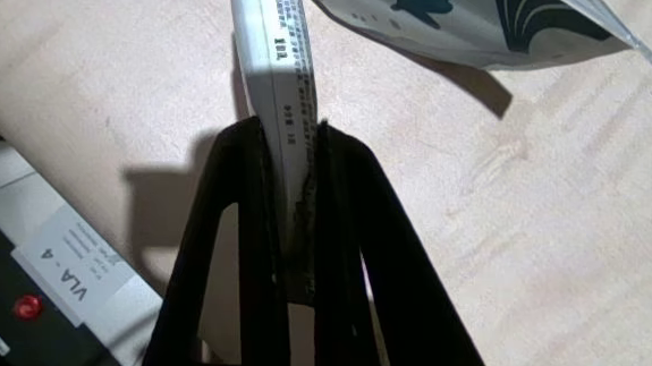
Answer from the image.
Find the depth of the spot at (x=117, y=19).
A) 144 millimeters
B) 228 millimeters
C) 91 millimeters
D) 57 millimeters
B

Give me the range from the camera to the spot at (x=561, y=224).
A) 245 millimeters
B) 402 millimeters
A

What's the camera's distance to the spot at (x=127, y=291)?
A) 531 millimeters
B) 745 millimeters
B

